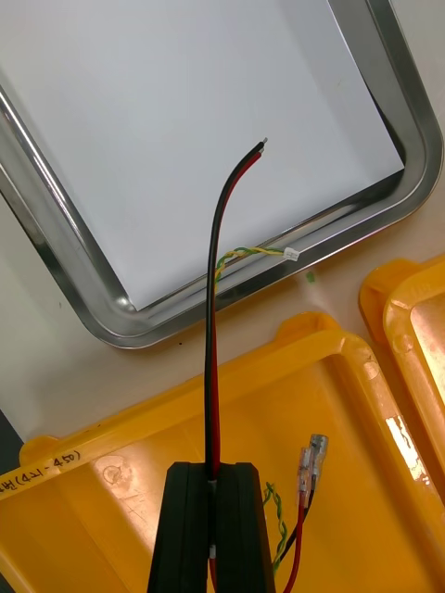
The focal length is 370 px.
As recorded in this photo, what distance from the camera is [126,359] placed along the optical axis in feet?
0.971

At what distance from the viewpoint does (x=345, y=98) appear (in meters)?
0.234

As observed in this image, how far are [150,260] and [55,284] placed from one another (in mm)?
81

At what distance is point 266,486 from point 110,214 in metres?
0.256

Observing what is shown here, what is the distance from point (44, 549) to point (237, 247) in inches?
11.23

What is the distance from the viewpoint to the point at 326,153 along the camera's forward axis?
0.798ft

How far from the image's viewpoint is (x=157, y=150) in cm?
25.2

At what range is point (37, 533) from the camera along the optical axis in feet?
0.952

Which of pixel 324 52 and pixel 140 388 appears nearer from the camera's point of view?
pixel 324 52

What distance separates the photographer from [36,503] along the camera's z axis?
300 mm

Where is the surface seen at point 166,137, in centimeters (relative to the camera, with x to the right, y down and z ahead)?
(-3.3, -10.9, 25.0)

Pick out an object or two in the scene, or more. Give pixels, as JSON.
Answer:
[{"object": "red-black cable", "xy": [214, 279]}]

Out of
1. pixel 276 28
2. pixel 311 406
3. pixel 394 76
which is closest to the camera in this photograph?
pixel 394 76

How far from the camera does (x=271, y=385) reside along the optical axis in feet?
0.945

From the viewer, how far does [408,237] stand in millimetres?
258

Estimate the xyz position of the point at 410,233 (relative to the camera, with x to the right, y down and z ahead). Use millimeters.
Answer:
(138, -45, 257)

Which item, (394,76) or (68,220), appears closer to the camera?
(394,76)

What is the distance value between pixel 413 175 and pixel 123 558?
0.399 m
